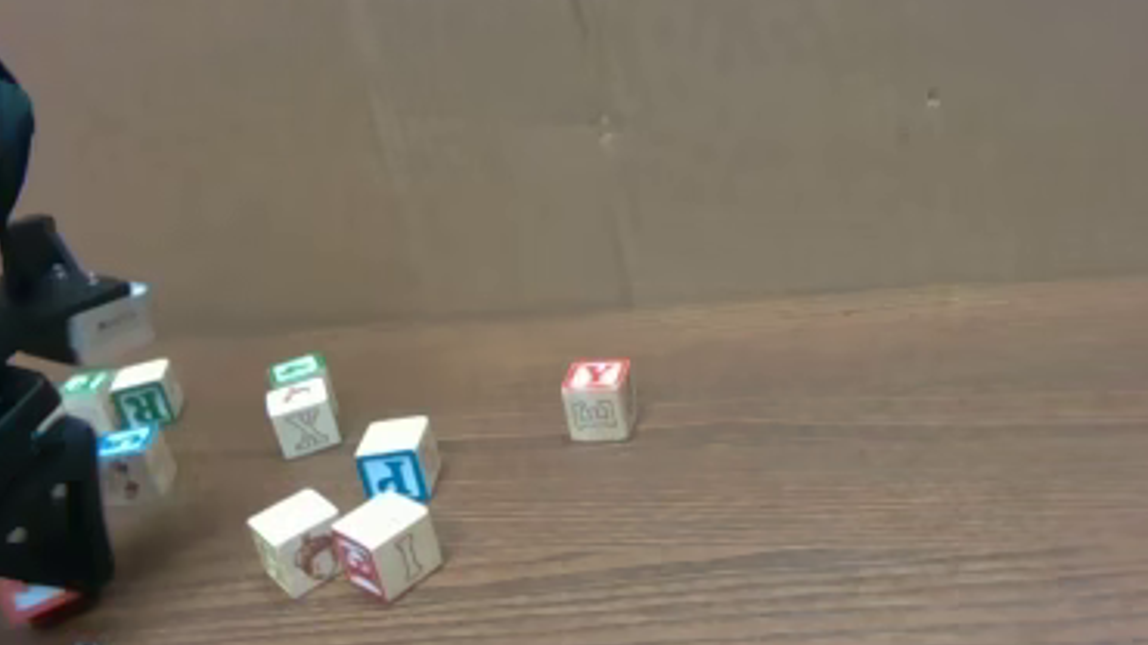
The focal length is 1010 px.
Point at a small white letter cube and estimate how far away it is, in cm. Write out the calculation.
Position in the image: (293, 528)
Opposite edges: (283, 504), (322, 582)
Apparent size = √((322 − 283)² + (582 − 504)²) = 87 px
Physical size ≈ 3.7 cm
Depth = focal length × physical size / apparent size = 1010 × 3.7 / 87 = 43.0 cm
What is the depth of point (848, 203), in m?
0.606
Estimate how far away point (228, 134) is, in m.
0.673
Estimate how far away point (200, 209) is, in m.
0.706
